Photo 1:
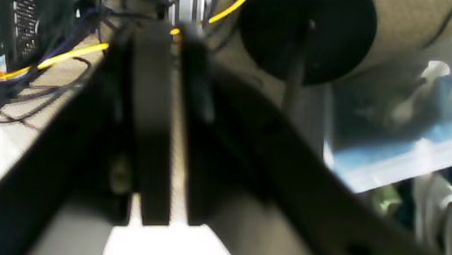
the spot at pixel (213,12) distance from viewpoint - 78.8 centimeters
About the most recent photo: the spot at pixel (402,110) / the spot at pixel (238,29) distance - 28.8 centimeters
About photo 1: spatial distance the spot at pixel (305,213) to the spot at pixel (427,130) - 56.3 centimeters
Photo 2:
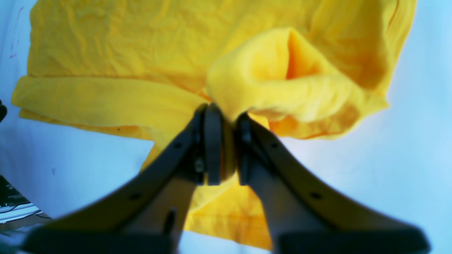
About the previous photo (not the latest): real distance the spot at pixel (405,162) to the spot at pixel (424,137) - 4.8 centimeters
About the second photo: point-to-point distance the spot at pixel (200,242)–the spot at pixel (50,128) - 39.8 centimeters
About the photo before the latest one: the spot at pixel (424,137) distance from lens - 58.1 centimeters
